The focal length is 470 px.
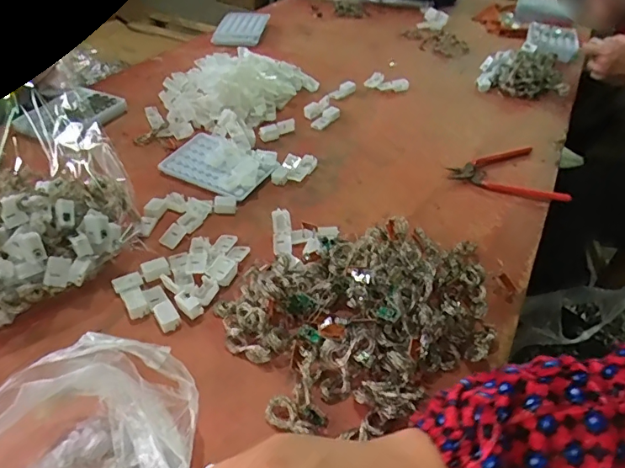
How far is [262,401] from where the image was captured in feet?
1.26

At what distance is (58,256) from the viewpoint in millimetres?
438

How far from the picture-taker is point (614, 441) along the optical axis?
256mm

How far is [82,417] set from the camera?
0.36 metres

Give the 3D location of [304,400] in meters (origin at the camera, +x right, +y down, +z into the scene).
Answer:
(-0.006, 0.131, 0.375)

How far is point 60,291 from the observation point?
0.43m

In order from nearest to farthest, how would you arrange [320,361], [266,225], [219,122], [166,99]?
[320,361] < [266,225] < [219,122] < [166,99]

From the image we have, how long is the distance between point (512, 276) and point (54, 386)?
0.43m

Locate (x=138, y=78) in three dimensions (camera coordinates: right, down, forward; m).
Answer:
(-0.300, -0.267, 0.814)

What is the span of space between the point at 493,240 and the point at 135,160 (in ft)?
1.50

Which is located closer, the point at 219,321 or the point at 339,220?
the point at 219,321

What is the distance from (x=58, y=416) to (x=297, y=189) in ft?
1.14

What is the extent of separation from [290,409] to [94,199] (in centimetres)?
28.6

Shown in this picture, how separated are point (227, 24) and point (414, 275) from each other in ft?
2.37

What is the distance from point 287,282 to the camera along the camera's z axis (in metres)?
0.45

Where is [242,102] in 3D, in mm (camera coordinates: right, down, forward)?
(-103, -194, 699)

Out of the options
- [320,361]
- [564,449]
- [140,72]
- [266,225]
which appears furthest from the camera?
[140,72]

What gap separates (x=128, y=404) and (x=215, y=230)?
231mm

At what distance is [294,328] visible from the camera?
0.44 m

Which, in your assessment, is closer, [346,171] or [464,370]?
[464,370]

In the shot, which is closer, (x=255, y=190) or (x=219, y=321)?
(x=219, y=321)

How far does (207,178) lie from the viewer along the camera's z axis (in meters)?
0.59

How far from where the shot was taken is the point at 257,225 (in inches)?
21.27
